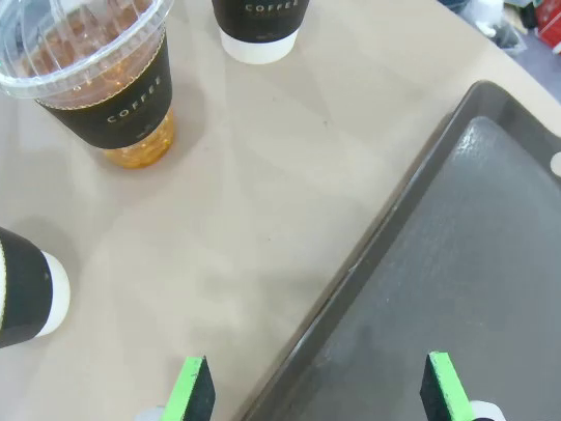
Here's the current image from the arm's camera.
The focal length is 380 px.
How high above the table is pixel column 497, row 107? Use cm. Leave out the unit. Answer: 1.6
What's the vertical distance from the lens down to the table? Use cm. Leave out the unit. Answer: 25.0
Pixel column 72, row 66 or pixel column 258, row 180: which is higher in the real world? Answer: pixel column 72, row 66
